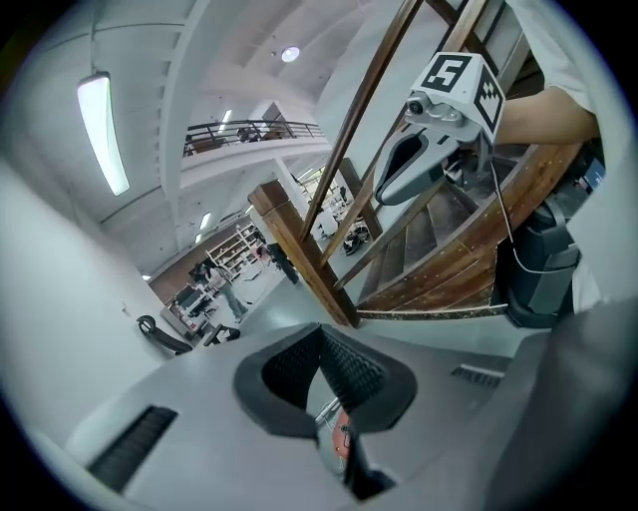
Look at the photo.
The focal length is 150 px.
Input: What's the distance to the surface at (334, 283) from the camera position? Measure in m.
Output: Looks like 1.077 meters.
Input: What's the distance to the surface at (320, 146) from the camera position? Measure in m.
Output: Looks like 4.698 meters.
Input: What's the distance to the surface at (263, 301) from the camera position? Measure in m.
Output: Looks like 2.676 meters.
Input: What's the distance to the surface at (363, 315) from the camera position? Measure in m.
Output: Looks like 1.253 meters.
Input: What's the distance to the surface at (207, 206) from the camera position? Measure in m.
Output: Looks like 3.593 meters.
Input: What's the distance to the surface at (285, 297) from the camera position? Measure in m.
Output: Looks like 2.372 meters.
